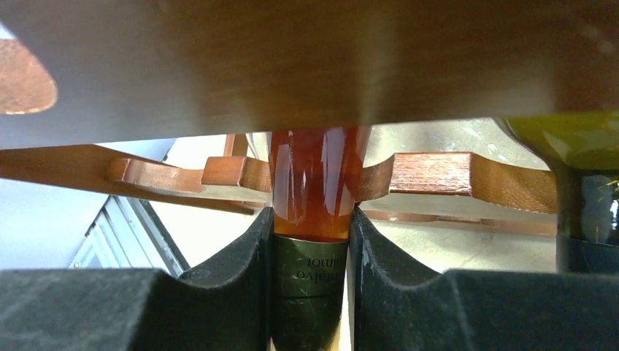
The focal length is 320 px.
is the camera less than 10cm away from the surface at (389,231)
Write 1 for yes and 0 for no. 0
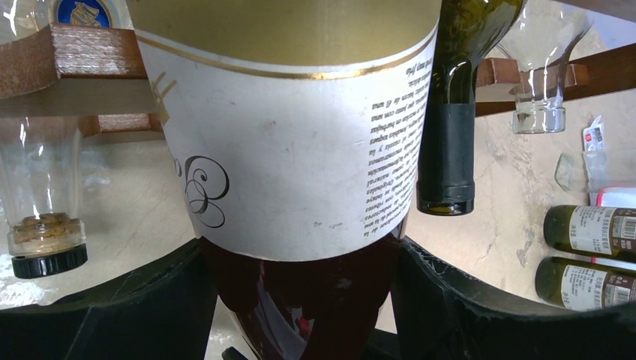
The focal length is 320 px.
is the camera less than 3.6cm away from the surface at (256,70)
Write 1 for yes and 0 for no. 0
